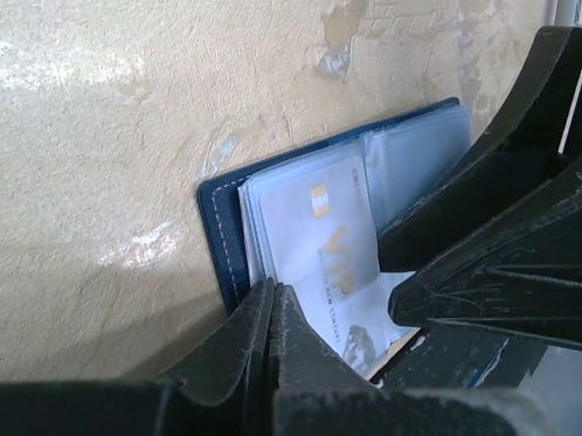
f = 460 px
Q: Compute the norm of the vector from point (174,138) to point (191,207). I need it in mm.
A: 20 millimetres
Q: How far away from the viewer does point (191,207) sit, in mm?
A: 133 millimetres
Q: Find the distance between point (174,138) and the camera. I need it in mm.
A: 128 millimetres
Q: 50 millimetres — is point (127,112) closer than that to the camera? (Y/N)
A: N
